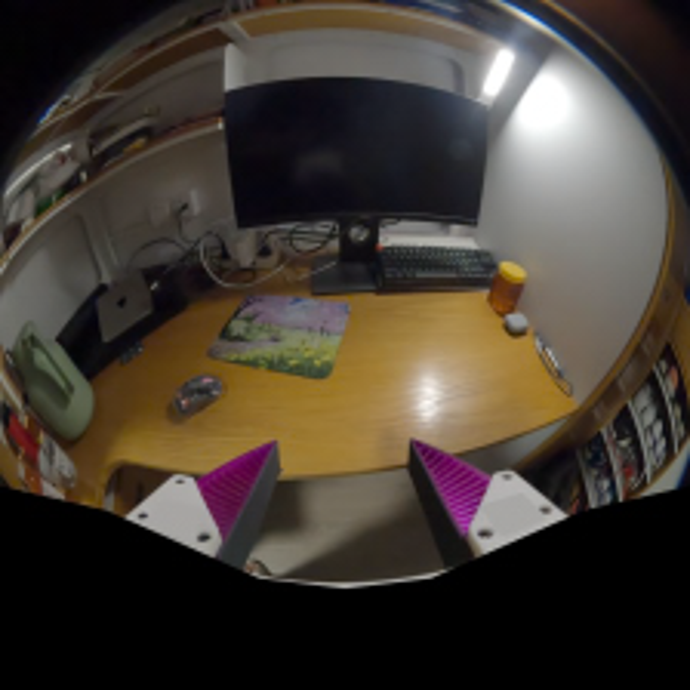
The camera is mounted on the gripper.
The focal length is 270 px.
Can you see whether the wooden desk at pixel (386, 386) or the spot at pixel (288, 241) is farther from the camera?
The spot at pixel (288, 241).
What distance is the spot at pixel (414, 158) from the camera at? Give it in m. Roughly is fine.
0.44 m.
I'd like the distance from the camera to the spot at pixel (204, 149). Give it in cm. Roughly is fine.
53 cm.
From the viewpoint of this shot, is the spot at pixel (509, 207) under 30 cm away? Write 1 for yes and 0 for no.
0
